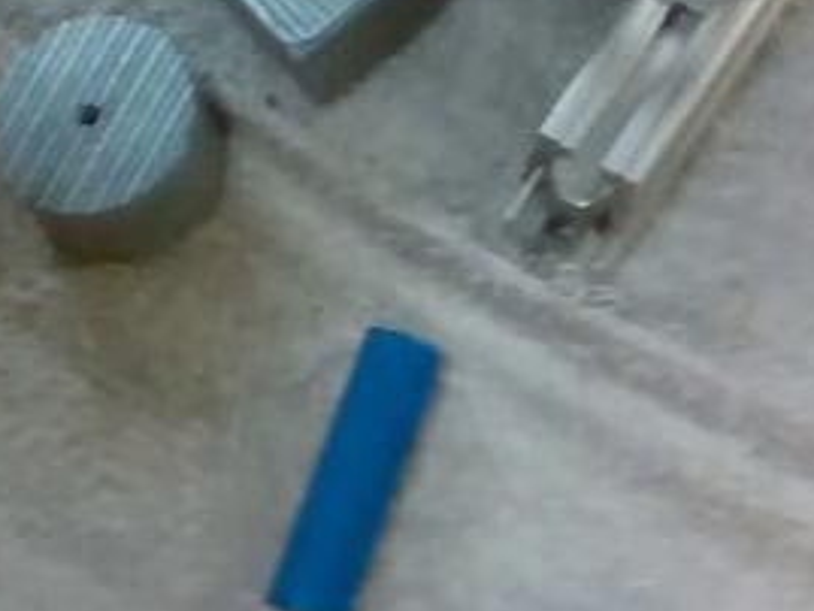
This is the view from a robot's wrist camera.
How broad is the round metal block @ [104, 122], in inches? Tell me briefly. The estimated width of the round metal block @ [104, 122] is 1.9 inches.
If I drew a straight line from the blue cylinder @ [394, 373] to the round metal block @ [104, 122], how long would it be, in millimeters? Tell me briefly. The Euclidean distance from the blue cylinder @ [394, 373] to the round metal block @ [104, 122] measures 87 millimeters.
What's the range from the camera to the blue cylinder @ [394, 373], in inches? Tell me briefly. Relative to the camera, the blue cylinder @ [394, 373] sits at a depth of 15.4 inches.
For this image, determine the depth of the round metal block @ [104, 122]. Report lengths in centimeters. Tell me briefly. Relative to the camera, the round metal block @ [104, 122] sits at a depth of 41.2 centimeters.
